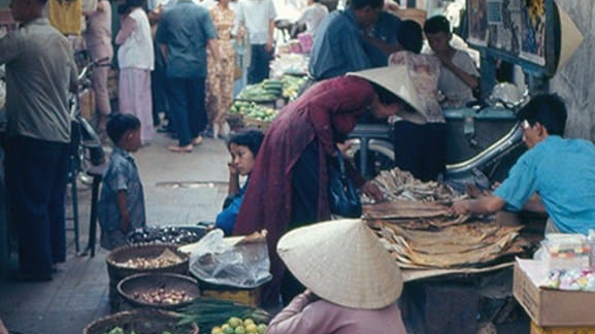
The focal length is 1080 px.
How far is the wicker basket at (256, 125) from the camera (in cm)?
1230.5
